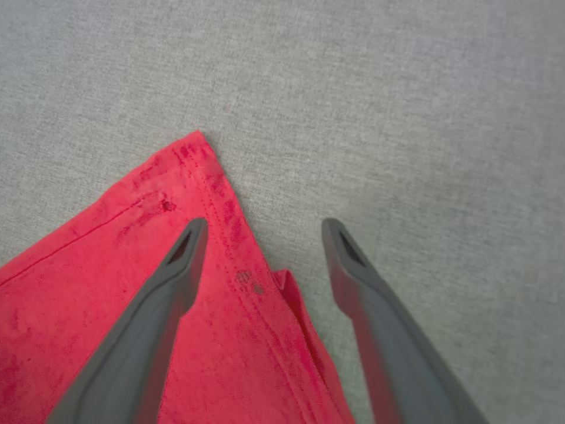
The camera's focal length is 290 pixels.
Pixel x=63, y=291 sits 14.2 cm from the camera.
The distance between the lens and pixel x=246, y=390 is 13.1 cm.
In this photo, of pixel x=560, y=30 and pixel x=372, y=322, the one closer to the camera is pixel x=372, y=322.
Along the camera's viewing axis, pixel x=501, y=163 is 14.5 cm out.
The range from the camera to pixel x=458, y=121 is 15.0 cm.
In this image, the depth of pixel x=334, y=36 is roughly 16.3 cm.
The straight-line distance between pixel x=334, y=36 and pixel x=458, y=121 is 8.1 cm.
